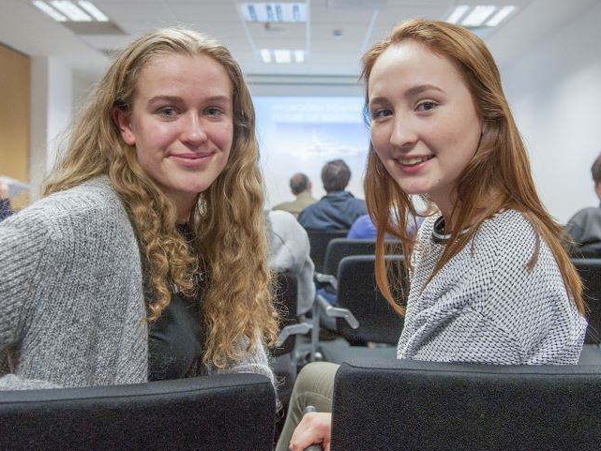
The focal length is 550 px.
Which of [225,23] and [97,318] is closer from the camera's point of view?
[97,318]

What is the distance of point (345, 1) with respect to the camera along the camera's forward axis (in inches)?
195

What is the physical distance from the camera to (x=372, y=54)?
103 centimetres

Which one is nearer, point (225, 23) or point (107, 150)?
point (107, 150)

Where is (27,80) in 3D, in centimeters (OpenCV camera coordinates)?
(-380, -202, 760)

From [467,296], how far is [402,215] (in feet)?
1.49

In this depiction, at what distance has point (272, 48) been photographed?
6642 mm

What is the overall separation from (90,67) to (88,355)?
27.2 ft

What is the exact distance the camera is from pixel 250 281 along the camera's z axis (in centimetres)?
116

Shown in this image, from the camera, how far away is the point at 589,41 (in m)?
5.34

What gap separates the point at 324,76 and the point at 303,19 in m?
2.86

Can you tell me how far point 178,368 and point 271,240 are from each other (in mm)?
1105

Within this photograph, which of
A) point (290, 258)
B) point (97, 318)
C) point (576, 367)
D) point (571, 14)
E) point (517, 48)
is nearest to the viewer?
point (576, 367)

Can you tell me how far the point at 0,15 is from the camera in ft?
18.8

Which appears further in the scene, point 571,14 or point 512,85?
point 512,85

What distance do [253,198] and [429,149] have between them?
1.35 ft

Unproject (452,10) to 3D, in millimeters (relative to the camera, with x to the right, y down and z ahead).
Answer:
(1449, -2049, 5235)

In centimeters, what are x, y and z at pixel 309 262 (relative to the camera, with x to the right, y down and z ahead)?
(4, 16, 244)

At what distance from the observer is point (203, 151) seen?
0.99 metres

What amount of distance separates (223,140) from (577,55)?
572cm

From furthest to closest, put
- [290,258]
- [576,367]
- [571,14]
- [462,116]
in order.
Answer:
[571,14] → [290,258] → [462,116] → [576,367]

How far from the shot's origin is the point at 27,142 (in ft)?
25.2

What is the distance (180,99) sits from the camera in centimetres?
96
